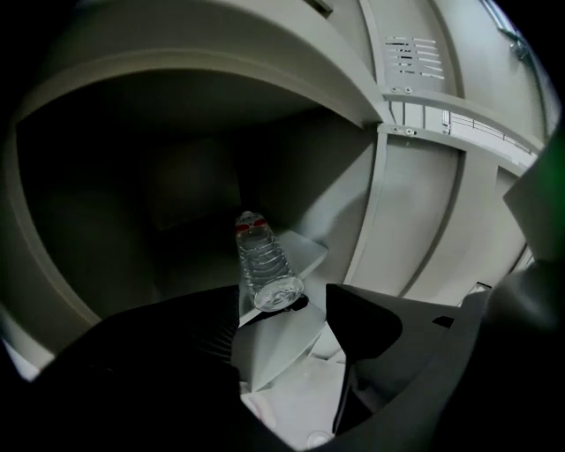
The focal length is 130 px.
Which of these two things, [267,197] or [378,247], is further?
[267,197]

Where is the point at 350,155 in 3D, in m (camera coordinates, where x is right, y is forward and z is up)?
(0.095, 0.162, 0.096)

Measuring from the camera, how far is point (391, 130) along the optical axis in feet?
0.327

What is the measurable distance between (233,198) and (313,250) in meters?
0.336

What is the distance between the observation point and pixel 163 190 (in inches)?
11.37

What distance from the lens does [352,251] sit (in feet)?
0.687

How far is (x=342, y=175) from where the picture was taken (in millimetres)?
183

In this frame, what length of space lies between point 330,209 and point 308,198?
0.049 m

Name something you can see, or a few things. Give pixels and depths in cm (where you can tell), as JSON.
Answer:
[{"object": "clear bottle", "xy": [263, 263]}, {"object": "pale grey panel", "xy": [284, 340], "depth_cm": 26.4}]

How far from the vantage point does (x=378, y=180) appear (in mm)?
132

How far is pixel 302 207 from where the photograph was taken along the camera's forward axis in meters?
0.265

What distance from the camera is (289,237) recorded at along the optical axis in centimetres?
28.7

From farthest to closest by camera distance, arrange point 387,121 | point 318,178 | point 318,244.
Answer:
point 318,244, point 318,178, point 387,121

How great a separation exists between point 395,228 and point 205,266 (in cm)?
30.0

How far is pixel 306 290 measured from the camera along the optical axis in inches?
13.64

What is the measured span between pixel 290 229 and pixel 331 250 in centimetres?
10.9

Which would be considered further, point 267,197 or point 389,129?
point 267,197

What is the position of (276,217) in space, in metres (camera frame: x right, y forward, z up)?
(-0.016, 0.336, 0.017)
